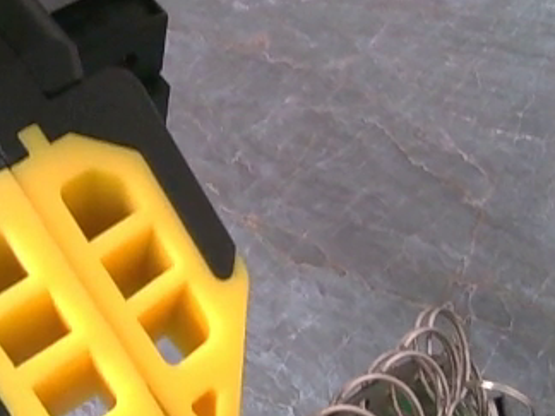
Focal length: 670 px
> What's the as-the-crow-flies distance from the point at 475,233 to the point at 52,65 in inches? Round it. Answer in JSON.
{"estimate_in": 11}
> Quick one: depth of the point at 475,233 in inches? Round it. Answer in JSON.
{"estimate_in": 14}
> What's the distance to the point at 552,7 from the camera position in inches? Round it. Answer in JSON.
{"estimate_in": 18}
